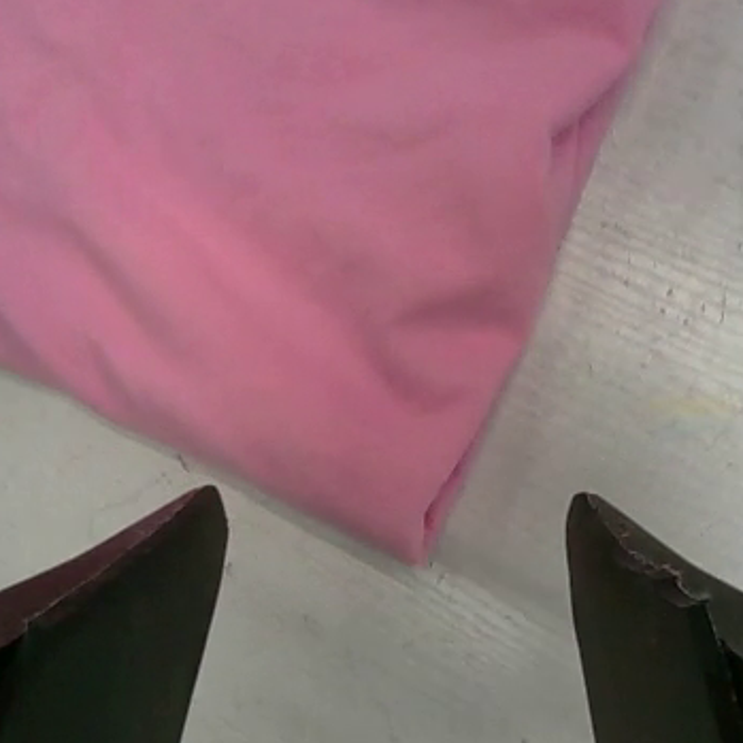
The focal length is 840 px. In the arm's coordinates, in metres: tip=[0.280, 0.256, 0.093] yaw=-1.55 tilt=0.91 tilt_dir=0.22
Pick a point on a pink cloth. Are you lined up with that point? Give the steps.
Pink cloth: pixel (230, 164)
Where the gripper would land if lowered vertically: (471, 483)
Offset right in the picture ≈ -0.069 m
Offset up in the picture ≈ 0.087 m
Picture right, in the arm's axes = (cos(yaw), sin(yaw)) = (cos(-1.55), sin(-1.55)) = (0.021, -1.000)
Picture up, in the arm's axes = (-sin(yaw), cos(yaw)) = (1.000, 0.021)
Move = offset right × picture right + offset up × picture up = -0.069 × (0.021, -1.000) + 0.087 × (1.000, 0.021) = (0.086, 0.071) m
Goal = tip + move = (0.280, 0.256) + (0.086, 0.071) = (0.366, 0.327) m
Length of the move = √(0.086² + 0.071²) = 0.112 m
Lined up (within 0.02 m)? 0.112 ≥ 0.02, so no
